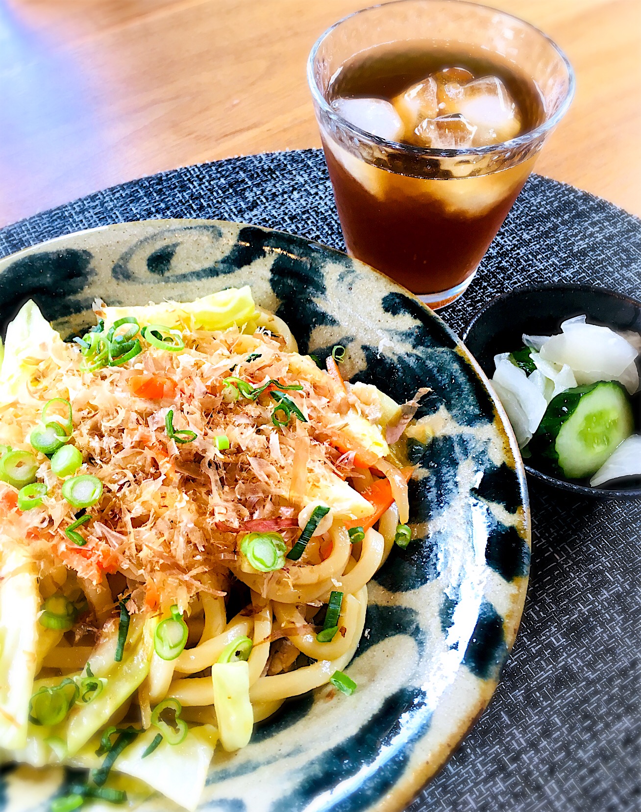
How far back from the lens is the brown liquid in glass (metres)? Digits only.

0.315

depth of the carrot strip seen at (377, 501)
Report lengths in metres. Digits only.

0.281

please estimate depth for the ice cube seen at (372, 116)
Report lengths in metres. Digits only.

0.323

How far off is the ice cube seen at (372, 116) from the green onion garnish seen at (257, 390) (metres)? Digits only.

0.114

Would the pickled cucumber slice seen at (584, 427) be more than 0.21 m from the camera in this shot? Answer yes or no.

yes

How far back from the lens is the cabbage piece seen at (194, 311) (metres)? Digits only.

0.307

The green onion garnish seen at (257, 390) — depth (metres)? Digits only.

0.279

